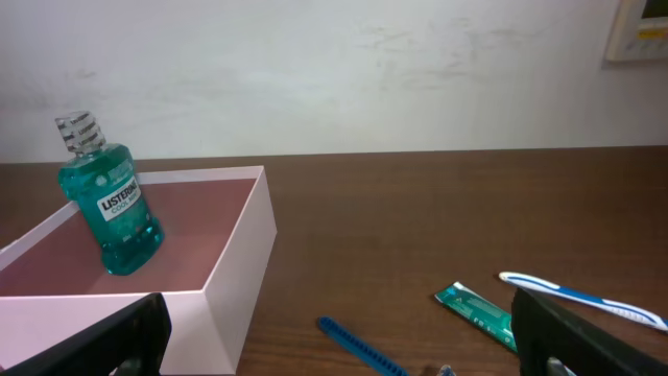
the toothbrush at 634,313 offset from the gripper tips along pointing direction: 13.7 cm
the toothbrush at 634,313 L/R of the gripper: Right
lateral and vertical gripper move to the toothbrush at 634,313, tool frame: 24.7 cm to the right; 13.7 cm down
